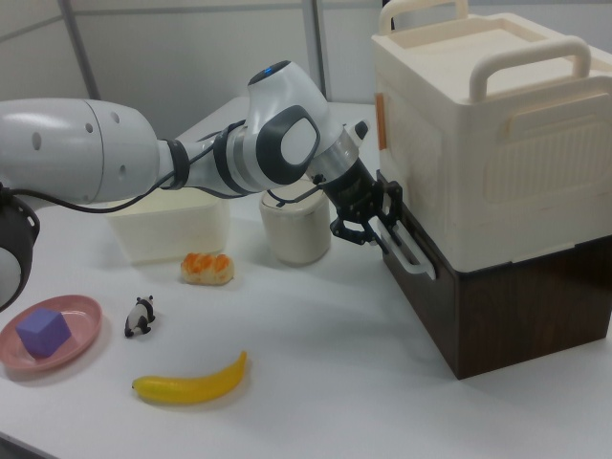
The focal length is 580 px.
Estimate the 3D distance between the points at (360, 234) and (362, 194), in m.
0.10
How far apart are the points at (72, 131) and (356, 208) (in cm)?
47.2
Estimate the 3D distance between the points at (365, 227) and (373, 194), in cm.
5.4
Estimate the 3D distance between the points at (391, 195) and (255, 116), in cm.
27.1
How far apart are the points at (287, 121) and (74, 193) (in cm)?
29.1
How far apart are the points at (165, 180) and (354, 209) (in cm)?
30.3
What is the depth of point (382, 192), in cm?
90.6
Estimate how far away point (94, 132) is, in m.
0.57
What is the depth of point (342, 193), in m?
0.87
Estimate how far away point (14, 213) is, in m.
0.51
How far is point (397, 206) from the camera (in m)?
0.92
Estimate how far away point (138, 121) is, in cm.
60.6
